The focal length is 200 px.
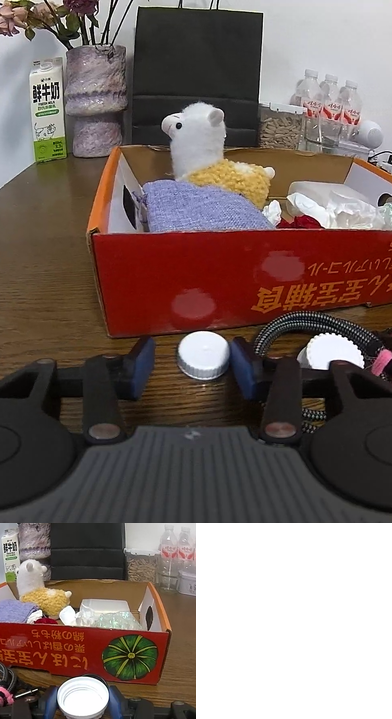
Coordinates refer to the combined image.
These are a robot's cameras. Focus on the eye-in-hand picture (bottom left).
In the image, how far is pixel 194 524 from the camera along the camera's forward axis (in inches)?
24.26

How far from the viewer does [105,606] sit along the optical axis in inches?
13.59

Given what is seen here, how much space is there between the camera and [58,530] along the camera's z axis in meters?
0.64

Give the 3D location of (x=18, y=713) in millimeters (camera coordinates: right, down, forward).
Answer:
(-34, 40, 75)

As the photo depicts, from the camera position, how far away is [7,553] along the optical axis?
71.6 centimetres

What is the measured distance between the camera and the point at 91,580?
41.0 centimetres

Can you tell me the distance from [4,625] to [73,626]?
8.3 centimetres

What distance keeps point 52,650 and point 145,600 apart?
0.24 meters

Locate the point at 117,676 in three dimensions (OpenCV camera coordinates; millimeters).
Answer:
(23, 62, 220)

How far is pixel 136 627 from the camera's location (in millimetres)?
263

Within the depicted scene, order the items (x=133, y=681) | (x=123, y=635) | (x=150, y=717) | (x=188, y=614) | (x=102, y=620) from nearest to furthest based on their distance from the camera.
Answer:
(x=150, y=717), (x=123, y=635), (x=133, y=681), (x=102, y=620), (x=188, y=614)

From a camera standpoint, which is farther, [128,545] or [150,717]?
[128,545]

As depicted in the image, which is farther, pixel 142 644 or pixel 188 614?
pixel 188 614

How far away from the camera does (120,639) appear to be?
19.9 cm

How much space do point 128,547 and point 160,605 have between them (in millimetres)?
518

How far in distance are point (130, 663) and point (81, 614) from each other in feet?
0.45

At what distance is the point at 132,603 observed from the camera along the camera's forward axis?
416 mm

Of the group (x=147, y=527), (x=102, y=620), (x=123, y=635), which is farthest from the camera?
(x=147, y=527)

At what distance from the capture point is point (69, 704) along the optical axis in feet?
0.42

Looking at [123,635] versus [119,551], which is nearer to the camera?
[123,635]

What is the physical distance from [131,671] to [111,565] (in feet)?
1.61

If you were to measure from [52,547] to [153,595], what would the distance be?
18.99 inches

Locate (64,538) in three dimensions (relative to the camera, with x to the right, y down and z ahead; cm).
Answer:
(-11.1, -28.9, 64.6)
